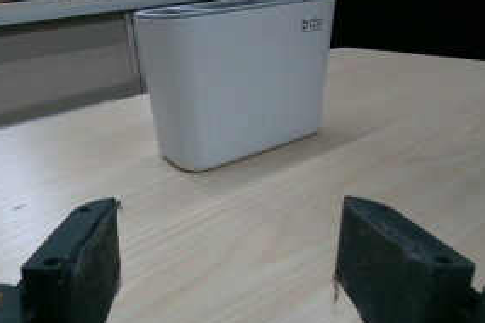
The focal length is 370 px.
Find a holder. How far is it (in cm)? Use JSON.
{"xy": [235, 79], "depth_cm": 25.5}
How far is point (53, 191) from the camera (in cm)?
27.7
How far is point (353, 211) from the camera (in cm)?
9.5
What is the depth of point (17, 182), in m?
0.294
